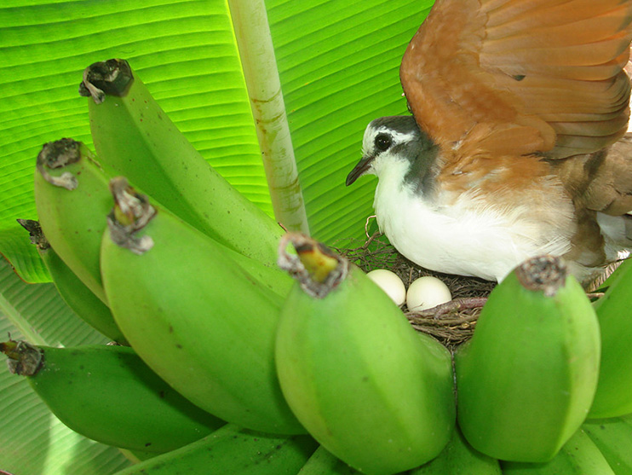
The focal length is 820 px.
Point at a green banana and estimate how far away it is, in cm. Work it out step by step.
Position in the image: (195, 314)
Edges: (111, 182), (284, 432)
Apparent span = sqrt((284 - 111)**2 + (432 - 182)**2) = 304 px
Physical span ~ 14.0 cm
Distance = focal length * physical span / apparent span = 820 * 14.0 / 304 = 37.8 cm
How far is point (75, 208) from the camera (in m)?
0.401
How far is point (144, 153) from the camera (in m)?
0.492
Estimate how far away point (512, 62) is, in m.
0.536
